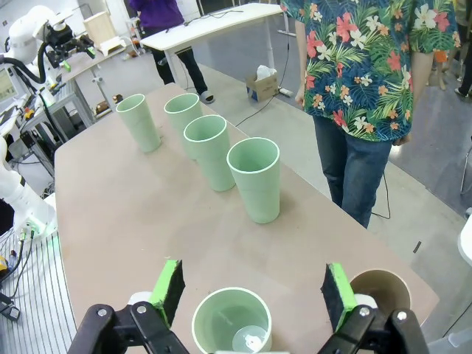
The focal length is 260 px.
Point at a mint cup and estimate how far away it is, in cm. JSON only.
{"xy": [253, 158], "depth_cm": 48.4}
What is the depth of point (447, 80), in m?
2.29
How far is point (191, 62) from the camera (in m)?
2.51
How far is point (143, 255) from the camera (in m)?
0.53
